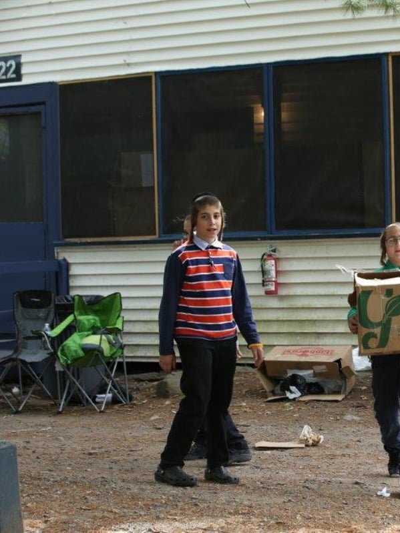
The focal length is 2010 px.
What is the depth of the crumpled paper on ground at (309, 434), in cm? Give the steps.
Edge pixels: (301, 429), (320, 443)
Actual size ≈ 16.9 cm
Size in the image = √((320 − 301)² + (443 − 429)²) = 24 px
Distance = focal length × actual size ÷ size in the image = 2010 × 16.9 ÷ 24 = 1415.4 cm
